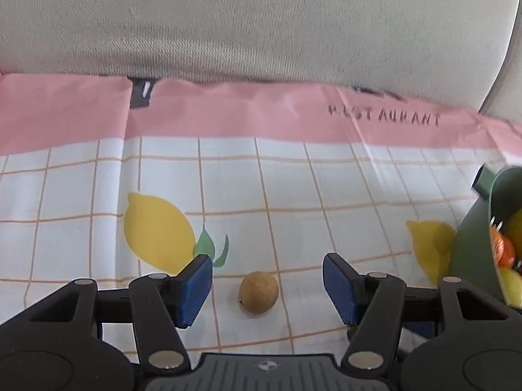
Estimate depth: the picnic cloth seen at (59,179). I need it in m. Roughly 0.235 metres
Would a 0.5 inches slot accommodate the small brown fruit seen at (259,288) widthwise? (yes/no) No
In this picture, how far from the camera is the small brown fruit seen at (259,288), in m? Roughly 0.208 metres
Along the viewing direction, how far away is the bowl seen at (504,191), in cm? Roughly 27.8 centimetres
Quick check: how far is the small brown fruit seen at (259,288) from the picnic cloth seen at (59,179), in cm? Roughly 17.7 centimetres
